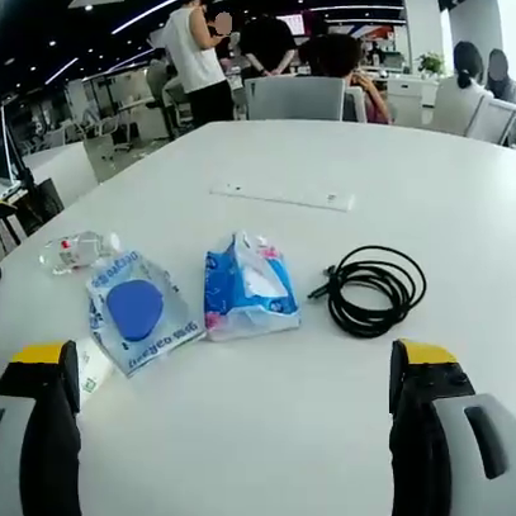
Q: Determine the physical width of the blue packet at pixel (249, 289). Tell me briefly.
A: To grasp the blue packet at pixel (249, 289), the gripper must open about 4.4in.
Q: Estimate how far from the lens the blue disc at pixel (133, 302) is. Tell me briefly.
A: From the viewpoint of this photo, the blue disc at pixel (133, 302) is 14.0in away.
Q: What distance is the bottle at pixel (76, 251) from the camera at? Tell me briefly.
A: The bottle at pixel (76, 251) sits 17.2in from the camera.
Q: At what distance from the camera does the blue packet at pixel (249, 289) appear? Tell me briefly.
A: Measured from the camera, the blue packet at pixel (249, 289) is 10.9in away.
